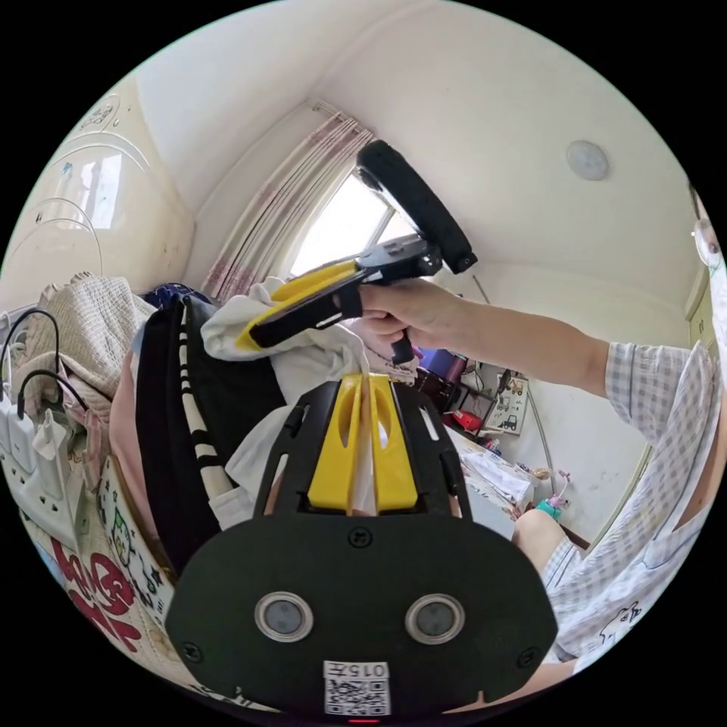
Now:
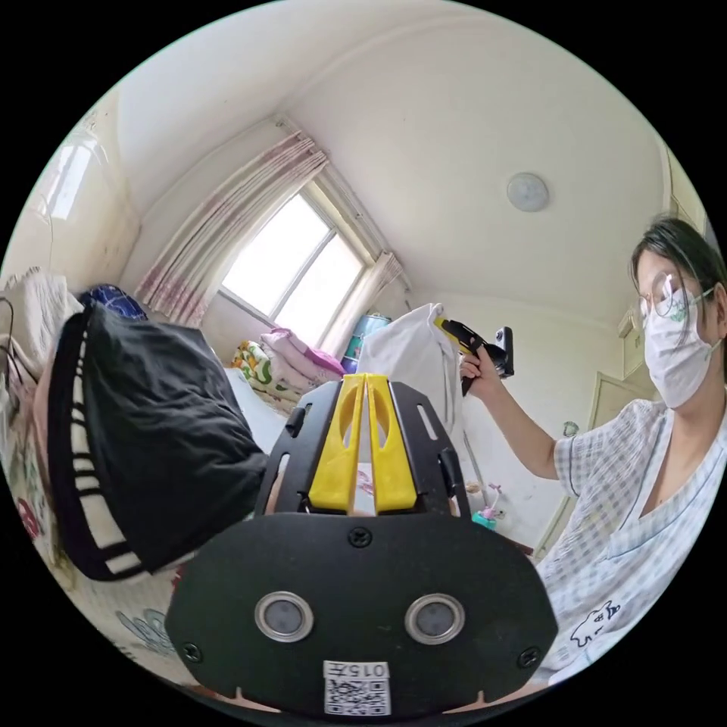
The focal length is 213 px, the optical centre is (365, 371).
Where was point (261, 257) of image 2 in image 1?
[324, 240]
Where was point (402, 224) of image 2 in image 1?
[463, 196]
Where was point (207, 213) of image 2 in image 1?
[264, 203]
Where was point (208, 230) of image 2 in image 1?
[268, 219]
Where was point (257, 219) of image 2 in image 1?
[316, 204]
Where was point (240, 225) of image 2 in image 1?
[300, 211]
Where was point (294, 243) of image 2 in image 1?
[355, 224]
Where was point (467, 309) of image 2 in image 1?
[538, 283]
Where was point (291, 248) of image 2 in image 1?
[353, 229]
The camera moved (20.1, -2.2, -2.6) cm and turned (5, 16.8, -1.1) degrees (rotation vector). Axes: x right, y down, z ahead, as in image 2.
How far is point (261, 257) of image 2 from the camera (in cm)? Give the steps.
Same point in image 1: (324, 240)
Lens distortion: too large to triangulate
Depth ≈ 311.5 cm
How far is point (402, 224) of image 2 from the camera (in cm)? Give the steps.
Same point in image 1: (463, 196)
Lens distortion: too large to triangulate
Depth ≈ 396.6 cm
